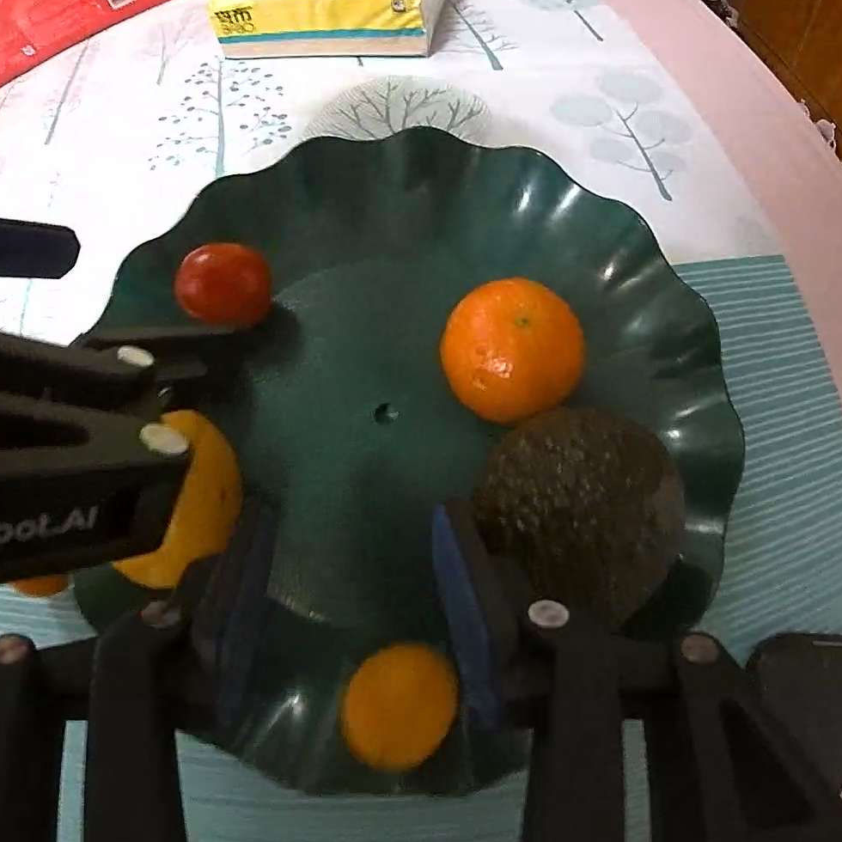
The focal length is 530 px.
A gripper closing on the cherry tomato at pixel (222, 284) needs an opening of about 1.4 inches.
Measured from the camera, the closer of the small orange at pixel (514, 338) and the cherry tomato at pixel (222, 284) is the small orange.
